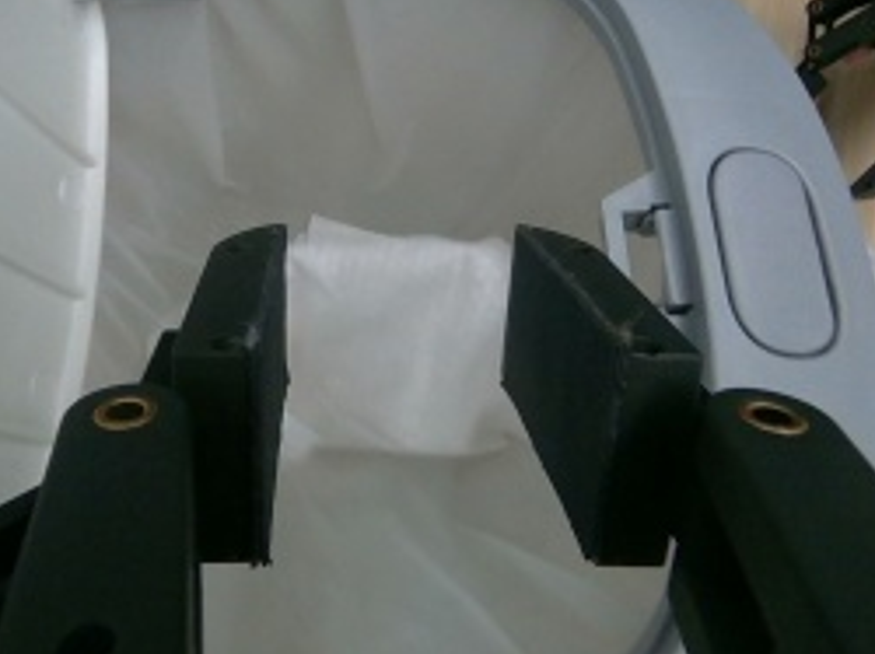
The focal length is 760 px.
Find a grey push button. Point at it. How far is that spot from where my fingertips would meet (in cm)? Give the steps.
Where the fingertips would meet: at (397, 288), depth ≈ 11.4 cm
Grey push button: at (761, 204), depth ≈ 14.5 cm
Forward = object depth - fingertip depth = 14.5 - 11.4 = 3.1 cm
Right of the fingertips ≈ 7.2 cm
Down from the fingertips ≈ -1.4 cm
Distance = √(forward² + right² + down²) = √(3.1² + 7.2² + (-1.4)²) = 8.0 cm
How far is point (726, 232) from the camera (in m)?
0.142
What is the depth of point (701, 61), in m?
0.158
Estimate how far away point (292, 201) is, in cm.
27.6
